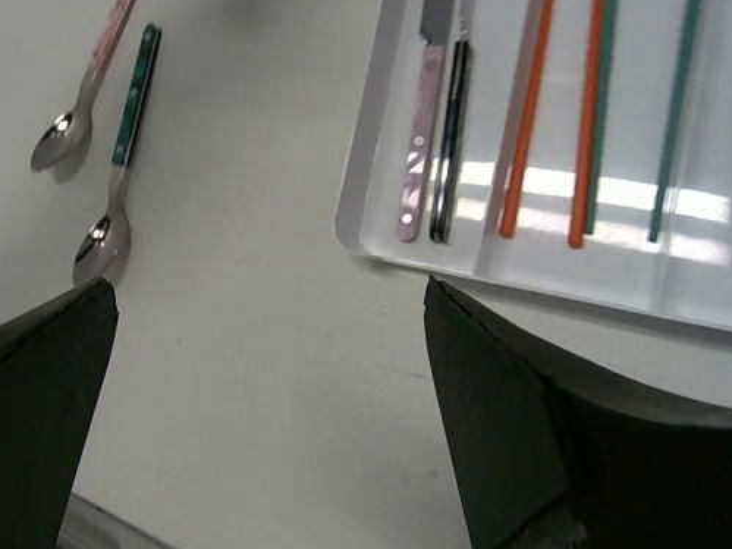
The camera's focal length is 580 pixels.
What's the z-distance of the teal-handled spoon at (106, 241) from the camera? A rough figure will do. Tell me briefly.
It's 43 cm away.

Is the white tray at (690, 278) inside 40 cm of the manipulator's finger tips? True or false?
True

Estimate how far the teal-handled spoon at (106, 241) sits to the left or right of the gripper tips. A rough figure will do. Tell me briefly.
13 cm to the left.

